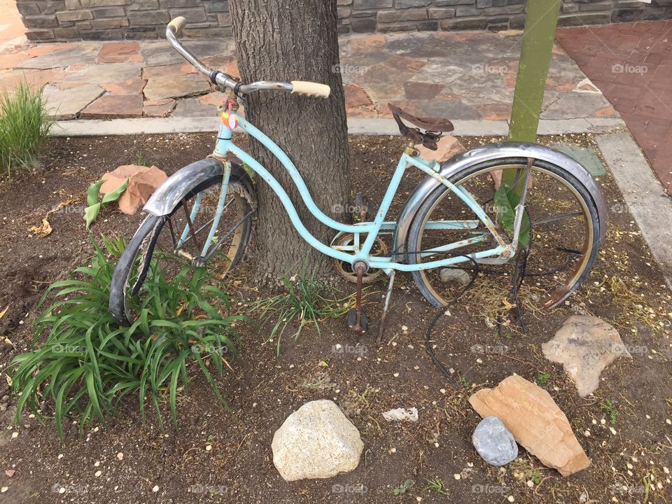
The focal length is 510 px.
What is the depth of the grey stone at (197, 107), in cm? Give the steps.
Edges: (173, 111), (217, 112)
True span ≈ 36.9 cm
Span in the image = √((217 - 173)² + (112 - 111)²) = 44 px
Depth = focal length · true span / span in the image = 510 · 36.9 / 44 = 427.7 cm
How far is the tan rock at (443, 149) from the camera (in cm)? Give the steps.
Edges: (420, 157), (460, 142)
True span ≈ 28.1 cm
Span in the image = √((460 - 420)² + (157 - 142)²) = 43 px
Depth = focal length · true span / span in the image = 510 · 28.1 / 43 = 333.3 cm
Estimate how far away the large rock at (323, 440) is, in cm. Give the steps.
Edges: (270, 445), (364, 445)
True span ≈ 34.4 cm
Span in the image = 364 - 270 = 94 px
Depth = focal length · true span / span in the image = 510 · 34.4 / 94 = 186.6 cm
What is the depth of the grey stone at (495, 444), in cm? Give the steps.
Edges: (480, 421), (511, 462)
True span ≈ 18.6 cm
Span in the image = √((511 - 480)² + (462 - 421)²) = 51 px
Depth = focal length · true span / span in the image = 510 · 18.6 / 51 = 186.0 cm
